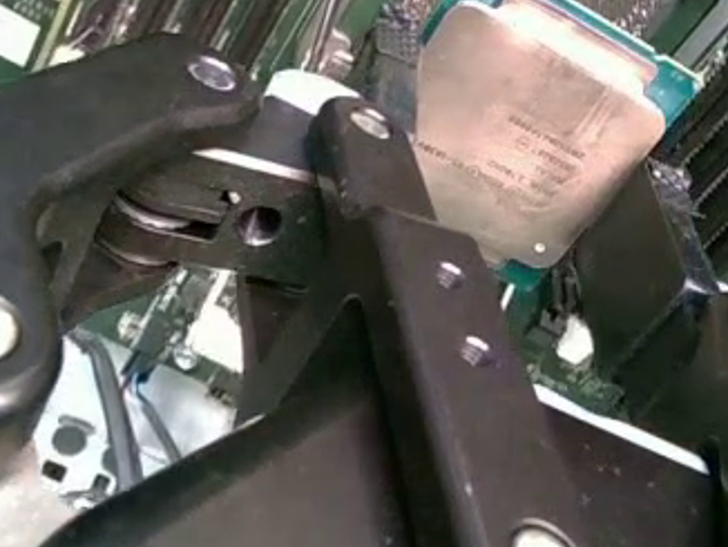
Prompt: how far between point (635, 452) and point (282, 179)
a) 9 cm
b) 5 cm
Response: b)

Prompt: Can you measure point (18, 251) to point (595, 273)?
a) 23 cm
b) 10 cm
c) 15 cm
Response: b)

Prompt: How big is the depth gap between point (83, 414) and point (139, 222)?
a) 38 cm
b) 10 cm
c) 5 cm
d) 20 cm
Response: d)

Prompt: If I'm looking through this camera, how far away is point (635, 452)?
a) 5 cm
b) 9 cm
Response: b)

Prompt: Checking: how far is point (286, 68) from my camera right now?
a) 20 cm
b) 39 cm
Response: a)

